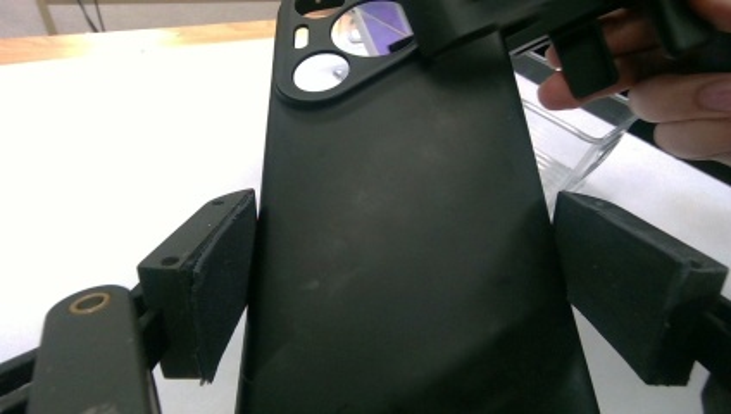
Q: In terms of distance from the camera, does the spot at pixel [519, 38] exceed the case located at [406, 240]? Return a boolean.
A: True
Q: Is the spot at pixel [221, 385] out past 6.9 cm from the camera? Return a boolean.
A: True
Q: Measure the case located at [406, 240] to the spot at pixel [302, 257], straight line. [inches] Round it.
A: The case located at [406, 240] and the spot at pixel [302, 257] sit about 1 in from each other.
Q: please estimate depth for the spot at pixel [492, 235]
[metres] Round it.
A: The spot at pixel [492, 235] lies at roughly 0.09 m from the camera.
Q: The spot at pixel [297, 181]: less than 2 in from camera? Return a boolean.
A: False
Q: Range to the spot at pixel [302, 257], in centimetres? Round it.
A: Measured from the camera, the spot at pixel [302, 257] is 9 cm away.
